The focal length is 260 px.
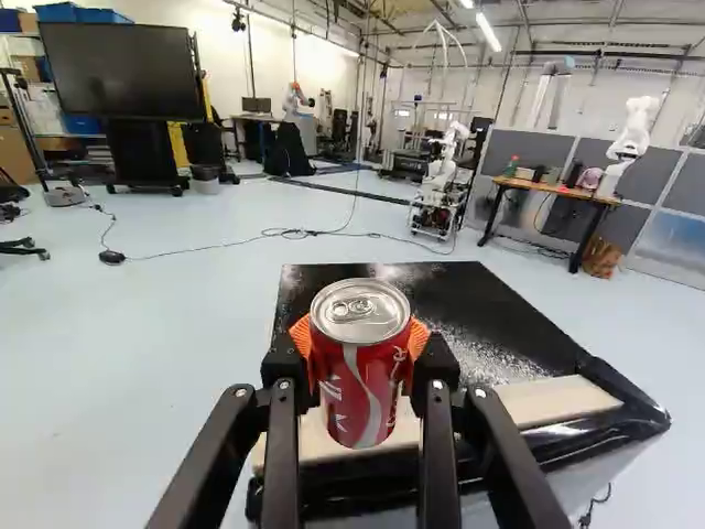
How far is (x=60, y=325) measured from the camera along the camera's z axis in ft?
4.506

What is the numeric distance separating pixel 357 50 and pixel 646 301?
8431mm

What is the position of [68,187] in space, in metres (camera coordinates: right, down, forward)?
(-3.498, -1.037, 3.058)

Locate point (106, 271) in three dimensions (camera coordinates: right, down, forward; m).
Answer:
(-1.843, -0.023, 1.878)

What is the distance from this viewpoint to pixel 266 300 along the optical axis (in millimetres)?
1746

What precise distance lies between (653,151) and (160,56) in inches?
193.55

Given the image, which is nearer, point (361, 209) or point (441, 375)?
point (441, 375)

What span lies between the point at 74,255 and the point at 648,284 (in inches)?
198.31

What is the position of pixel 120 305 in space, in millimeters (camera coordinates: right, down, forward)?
(-1451, 186, 1570)

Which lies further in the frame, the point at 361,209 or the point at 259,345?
the point at 361,209

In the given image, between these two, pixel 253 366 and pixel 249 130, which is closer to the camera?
pixel 253 366

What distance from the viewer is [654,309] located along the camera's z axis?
2078 mm

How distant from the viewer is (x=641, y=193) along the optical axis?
2.451m

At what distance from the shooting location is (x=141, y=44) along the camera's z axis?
8.656 feet

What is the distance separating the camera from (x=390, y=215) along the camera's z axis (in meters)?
3.723

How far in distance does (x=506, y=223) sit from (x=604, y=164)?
103.6 centimetres

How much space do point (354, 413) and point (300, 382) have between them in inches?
1.99

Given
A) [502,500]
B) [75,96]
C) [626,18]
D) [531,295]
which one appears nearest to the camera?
[502,500]

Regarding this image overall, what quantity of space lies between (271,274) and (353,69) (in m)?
7.883

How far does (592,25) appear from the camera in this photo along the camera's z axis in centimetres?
534.2

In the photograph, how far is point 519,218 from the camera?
314.4 cm

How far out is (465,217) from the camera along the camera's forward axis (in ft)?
11.463

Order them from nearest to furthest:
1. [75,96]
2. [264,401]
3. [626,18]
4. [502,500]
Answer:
[502,500] → [264,401] → [75,96] → [626,18]
